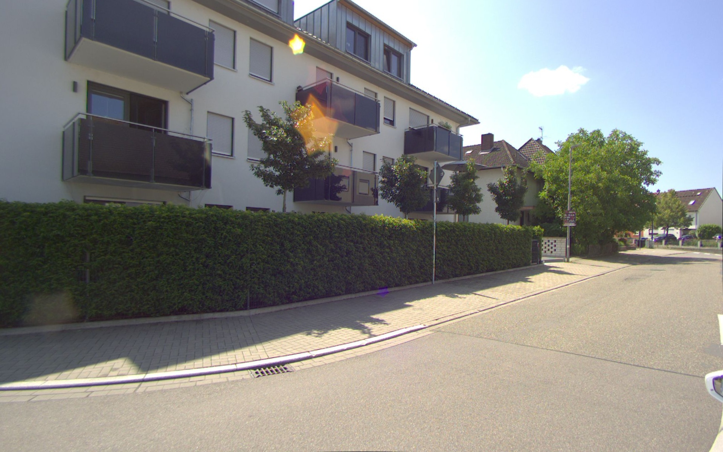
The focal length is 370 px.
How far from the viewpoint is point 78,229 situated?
5.99 meters

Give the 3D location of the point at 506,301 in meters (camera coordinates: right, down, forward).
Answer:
(3.37, 1.66, 8.79)

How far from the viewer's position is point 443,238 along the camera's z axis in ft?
40.4

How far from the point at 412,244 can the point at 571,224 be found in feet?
65.6

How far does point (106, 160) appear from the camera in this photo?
8.14 meters

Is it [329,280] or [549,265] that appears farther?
[549,265]

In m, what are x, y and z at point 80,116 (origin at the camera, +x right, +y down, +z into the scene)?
(-7.01, -2.67, 9.14)

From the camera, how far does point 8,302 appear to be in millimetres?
5668

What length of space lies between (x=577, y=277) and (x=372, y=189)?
8.31 meters

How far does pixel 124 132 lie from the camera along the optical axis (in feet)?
27.4

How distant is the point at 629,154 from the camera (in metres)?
29.5

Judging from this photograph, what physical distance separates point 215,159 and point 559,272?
532 inches

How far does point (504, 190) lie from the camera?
60.2ft

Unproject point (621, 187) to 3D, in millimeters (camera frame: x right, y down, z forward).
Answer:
(19319, -2948, 27803)

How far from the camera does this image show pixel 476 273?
45.1 ft

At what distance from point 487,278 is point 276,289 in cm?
778

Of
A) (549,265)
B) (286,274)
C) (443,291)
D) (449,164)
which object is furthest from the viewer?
(449,164)

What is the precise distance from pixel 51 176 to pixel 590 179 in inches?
1128

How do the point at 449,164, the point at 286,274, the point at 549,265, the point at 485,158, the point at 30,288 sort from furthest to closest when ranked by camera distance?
the point at 485,158
the point at 449,164
the point at 549,265
the point at 286,274
the point at 30,288

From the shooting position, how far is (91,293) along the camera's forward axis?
6.12 m

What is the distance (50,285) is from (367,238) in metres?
6.24

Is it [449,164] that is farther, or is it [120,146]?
[449,164]

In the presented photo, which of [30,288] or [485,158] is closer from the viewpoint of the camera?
[30,288]
